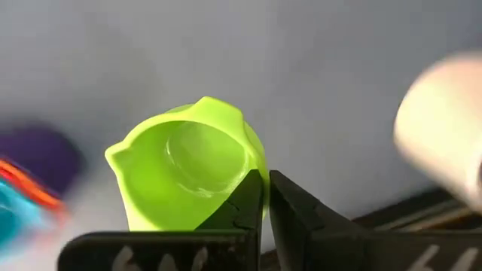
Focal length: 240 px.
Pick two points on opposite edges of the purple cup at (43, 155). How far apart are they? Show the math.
Physical size ≈ 6.4 cm
Edge pixels: (7, 129), (75, 178)
Size in the image = √((75 - 7)² + (178 - 129)²) = 84 px
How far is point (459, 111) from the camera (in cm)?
16.2
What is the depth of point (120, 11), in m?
0.160
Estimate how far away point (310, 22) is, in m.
0.176
